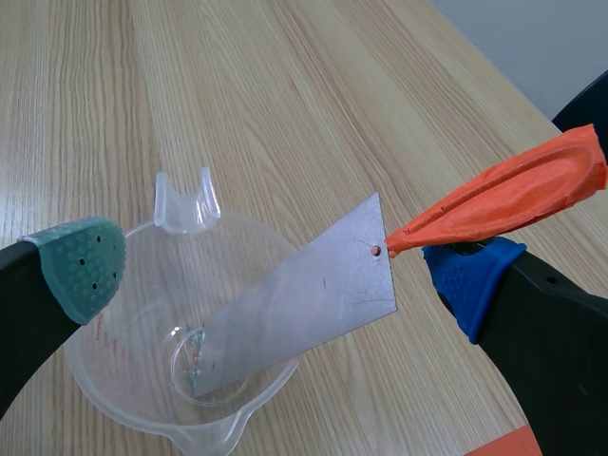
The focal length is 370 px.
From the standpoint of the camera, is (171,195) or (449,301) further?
(171,195)

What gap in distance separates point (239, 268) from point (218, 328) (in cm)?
6.1

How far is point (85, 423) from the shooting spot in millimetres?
191

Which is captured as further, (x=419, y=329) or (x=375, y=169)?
(x=375, y=169)

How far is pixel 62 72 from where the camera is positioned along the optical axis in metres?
0.341

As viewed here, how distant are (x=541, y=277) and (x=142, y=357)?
209mm

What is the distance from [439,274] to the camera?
0.103 meters

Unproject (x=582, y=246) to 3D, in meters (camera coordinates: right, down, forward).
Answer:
(0.223, 0.017, 0.300)

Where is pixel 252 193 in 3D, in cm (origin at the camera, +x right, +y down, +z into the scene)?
(-4.5, -2.5, 29.0)

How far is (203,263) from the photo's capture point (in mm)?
251

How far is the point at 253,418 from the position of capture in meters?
0.202

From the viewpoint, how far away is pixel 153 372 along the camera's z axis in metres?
0.208

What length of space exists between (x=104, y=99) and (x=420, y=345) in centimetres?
33.0

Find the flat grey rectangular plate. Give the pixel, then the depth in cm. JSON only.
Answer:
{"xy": [304, 304], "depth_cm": 13.3}

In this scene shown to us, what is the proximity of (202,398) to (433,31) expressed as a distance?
19.28 inches

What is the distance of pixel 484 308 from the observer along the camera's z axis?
0.089m

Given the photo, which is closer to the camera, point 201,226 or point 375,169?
point 201,226

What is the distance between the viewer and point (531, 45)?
752mm

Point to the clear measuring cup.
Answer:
[114,379]
